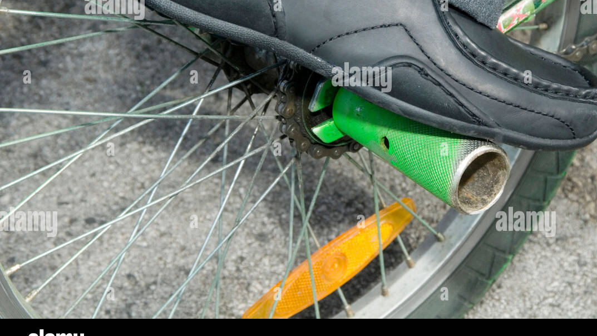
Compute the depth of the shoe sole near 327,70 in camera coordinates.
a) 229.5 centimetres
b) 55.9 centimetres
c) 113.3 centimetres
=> b) 55.9 centimetres
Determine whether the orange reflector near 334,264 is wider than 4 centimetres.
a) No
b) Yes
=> a) No
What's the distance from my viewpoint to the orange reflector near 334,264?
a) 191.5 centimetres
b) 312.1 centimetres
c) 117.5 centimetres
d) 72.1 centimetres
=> d) 72.1 centimetres
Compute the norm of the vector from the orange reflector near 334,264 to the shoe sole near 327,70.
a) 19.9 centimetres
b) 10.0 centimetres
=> a) 19.9 centimetres
